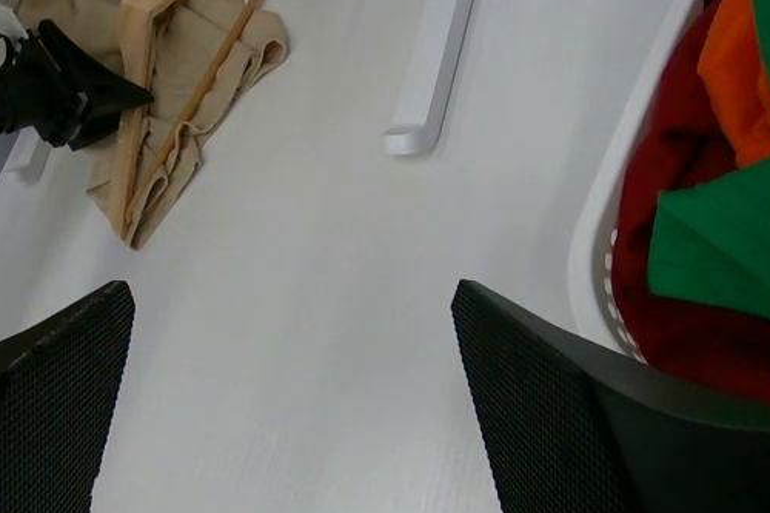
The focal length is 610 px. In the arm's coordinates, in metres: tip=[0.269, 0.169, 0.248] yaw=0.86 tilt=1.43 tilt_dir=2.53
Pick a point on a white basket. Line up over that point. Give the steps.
White basket: pixel (590, 256)
Spot straight below the gripper: (538, 436)
Error right in the image ≈ 0.055 m
Error up in the image ≈ 0.055 m
Image right, in the arm's axes = (cos(yaw), sin(yaw)) = (cos(0.86), sin(0.86)) = (0.652, 0.758)
Image up, in the arm's axes = (-sin(yaw), cos(yaw)) = (-0.758, 0.652)
Move = error right × image right + error up × image up = 0.055 × (0.652, 0.758) + 0.055 × (-0.758, 0.652) = (-0.006, 0.078) m
Target = tip + move = (0.269, 0.169) + (-0.006, 0.078) = (0.263, 0.247) m
Distance to move = √((-0.006)² + 0.078²) = 0.078 m
Lined up already (within 0.02 m)? 0.078 ≥ 0.02, so no
